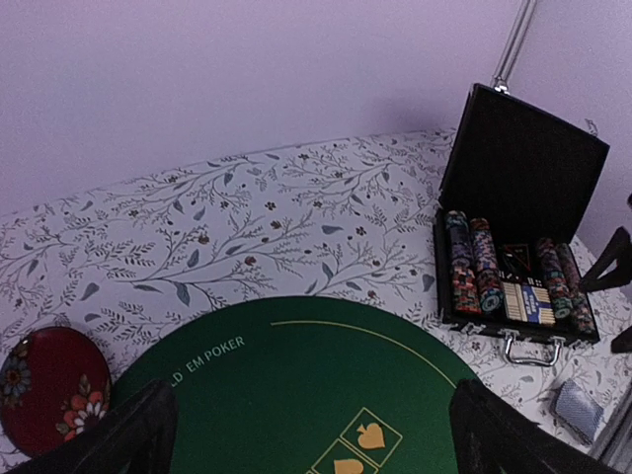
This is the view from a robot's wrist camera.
What forward distance along the gripper's pointing direction separates the fingertips from the dark red disc? Spell it out.
Answer:
one hundred eleven millimetres
For the gripper to line up with the flower at pixel 89,410, what vertical move in the end effector's frame is needed? Spell it out.
Answer:
down one hundred ninety-three millimetres
Which side of the fingers is the flower at pixel 89,410 on, and how far over? Spell it out.
Answer:
left two hundred thirty-four millimetres
vertical distance from gripper axis to the dark red disc (end-effector frame)? Spell it out.
Answer:
down one hundred eighty millimetres
